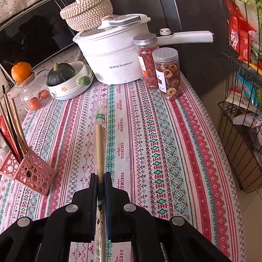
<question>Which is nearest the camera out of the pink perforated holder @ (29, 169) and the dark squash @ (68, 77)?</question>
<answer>the pink perforated holder</answer>
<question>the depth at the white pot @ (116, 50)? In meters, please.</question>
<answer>0.360 m</answer>
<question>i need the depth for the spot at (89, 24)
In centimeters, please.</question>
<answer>38.5 cm</answer>
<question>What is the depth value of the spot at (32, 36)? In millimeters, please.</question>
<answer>448 mm</answer>
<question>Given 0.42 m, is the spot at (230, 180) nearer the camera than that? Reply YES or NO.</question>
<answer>YES</answer>
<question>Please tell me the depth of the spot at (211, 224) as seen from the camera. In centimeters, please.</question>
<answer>18.2 cm</answer>
